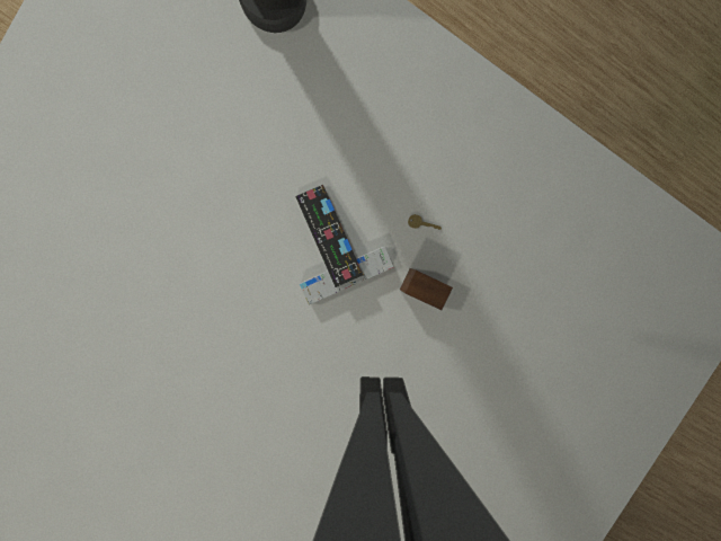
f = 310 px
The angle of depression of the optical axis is 83°.
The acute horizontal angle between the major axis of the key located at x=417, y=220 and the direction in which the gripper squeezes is 13°.
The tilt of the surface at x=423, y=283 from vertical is 90°.
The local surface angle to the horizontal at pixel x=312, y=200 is 8°.
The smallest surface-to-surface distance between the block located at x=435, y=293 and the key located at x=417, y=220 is 60 millimeters.
